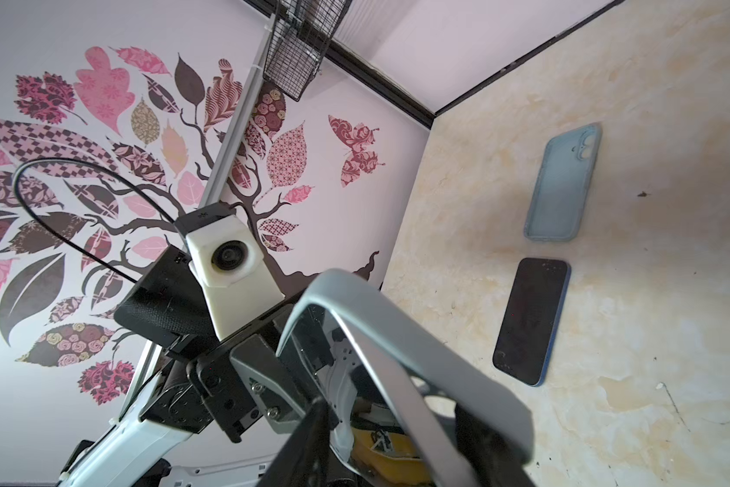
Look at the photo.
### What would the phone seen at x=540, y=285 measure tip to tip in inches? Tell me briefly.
Best guess, 5.7 in.

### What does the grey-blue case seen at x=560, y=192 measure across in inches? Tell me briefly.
About 2.9 in across.

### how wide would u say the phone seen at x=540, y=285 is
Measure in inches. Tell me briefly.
2.7 in, roughly.

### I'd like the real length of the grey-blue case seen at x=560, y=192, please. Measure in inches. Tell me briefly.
It comes to about 6.1 in.

